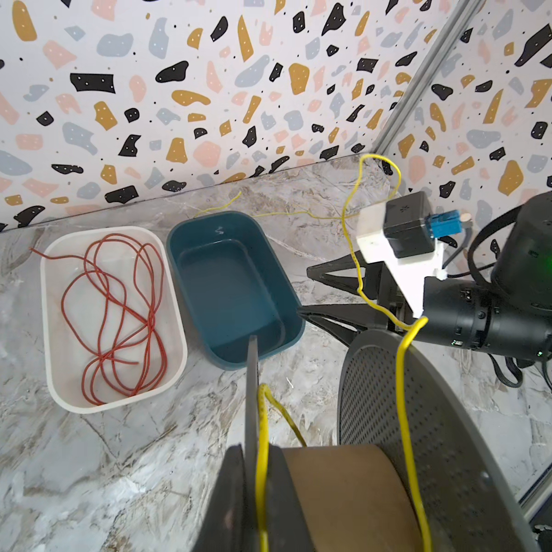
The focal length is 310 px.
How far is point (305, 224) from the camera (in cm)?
65.3
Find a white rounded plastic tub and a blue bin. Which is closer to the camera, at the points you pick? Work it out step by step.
White rounded plastic tub: pixel (66, 357), depth ~ 41.7 cm
Blue bin: pixel (241, 300), depth ~ 53.7 cm
Compare the depths: 41.7 < 53.7
Answer: white rounded plastic tub
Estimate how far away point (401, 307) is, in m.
0.26
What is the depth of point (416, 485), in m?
0.12
